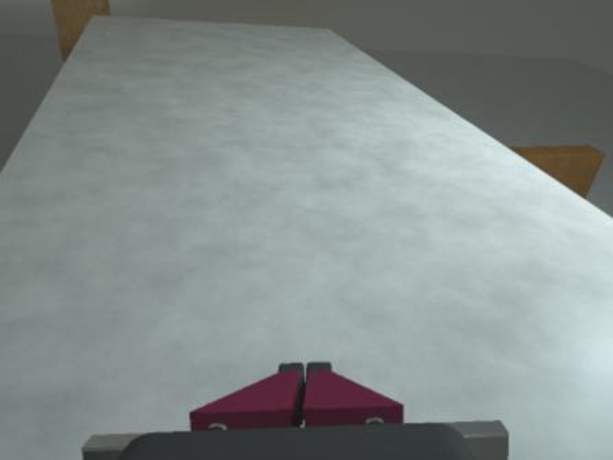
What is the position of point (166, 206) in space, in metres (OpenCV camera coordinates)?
(-0.152, -0.025, 0.514)

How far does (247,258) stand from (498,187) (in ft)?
1.235

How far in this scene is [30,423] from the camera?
0.288 metres

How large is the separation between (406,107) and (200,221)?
554 mm

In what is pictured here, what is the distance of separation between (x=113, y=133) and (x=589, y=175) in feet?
4.950

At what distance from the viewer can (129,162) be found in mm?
597

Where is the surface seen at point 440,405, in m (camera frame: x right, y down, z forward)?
(0.094, 0.122, 0.317)

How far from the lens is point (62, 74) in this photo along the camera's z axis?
0.879 m

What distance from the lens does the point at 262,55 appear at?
1152 millimetres

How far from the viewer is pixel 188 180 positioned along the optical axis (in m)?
0.569

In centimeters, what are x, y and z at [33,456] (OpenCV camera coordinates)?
(-15.5, 12.9, 27.1)

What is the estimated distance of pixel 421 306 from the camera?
1.325 ft

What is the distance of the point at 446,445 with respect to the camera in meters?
0.085

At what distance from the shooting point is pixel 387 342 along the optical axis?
1.197ft

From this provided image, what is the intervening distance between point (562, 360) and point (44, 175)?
0.568 m

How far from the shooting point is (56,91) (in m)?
0.800
